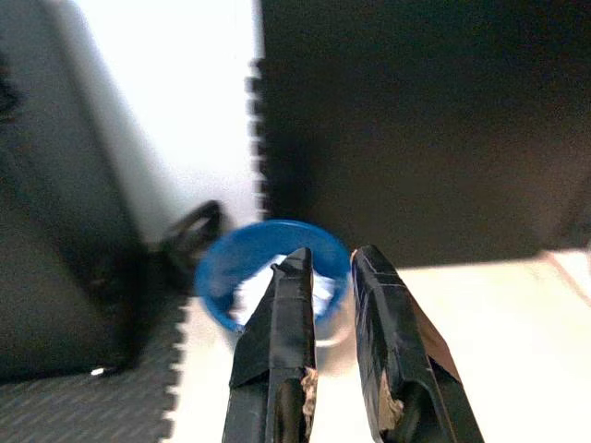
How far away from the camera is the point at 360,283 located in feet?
0.291

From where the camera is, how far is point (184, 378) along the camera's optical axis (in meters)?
0.832

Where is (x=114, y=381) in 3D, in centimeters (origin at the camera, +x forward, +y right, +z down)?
(80.8, -39.6, 35.8)

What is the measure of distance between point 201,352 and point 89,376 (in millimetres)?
242

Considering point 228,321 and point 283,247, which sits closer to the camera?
point 228,321

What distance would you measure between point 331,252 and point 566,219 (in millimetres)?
696

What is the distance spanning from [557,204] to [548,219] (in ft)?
0.169

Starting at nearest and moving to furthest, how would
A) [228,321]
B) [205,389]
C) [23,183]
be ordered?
[23,183]
[228,321]
[205,389]

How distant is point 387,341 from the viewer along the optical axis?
0.067 m

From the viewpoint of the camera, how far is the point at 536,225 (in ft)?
3.302

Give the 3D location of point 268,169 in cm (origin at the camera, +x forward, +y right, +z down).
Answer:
(82.6, -6.1, -10.6)

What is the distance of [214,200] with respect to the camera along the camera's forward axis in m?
1.008

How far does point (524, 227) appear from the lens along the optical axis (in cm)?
100.4

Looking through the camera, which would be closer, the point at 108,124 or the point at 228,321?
the point at 228,321

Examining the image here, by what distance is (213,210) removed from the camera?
0.968 metres

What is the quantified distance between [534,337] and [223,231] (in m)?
0.834

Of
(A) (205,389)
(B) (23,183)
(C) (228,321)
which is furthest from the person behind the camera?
(A) (205,389)

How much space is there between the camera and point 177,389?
2.674 ft

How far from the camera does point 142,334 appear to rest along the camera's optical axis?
0.890 meters

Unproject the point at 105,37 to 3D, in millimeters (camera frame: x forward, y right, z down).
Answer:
(742, -380, -359)

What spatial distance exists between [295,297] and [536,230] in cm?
115.2

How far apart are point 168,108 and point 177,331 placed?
0.530m
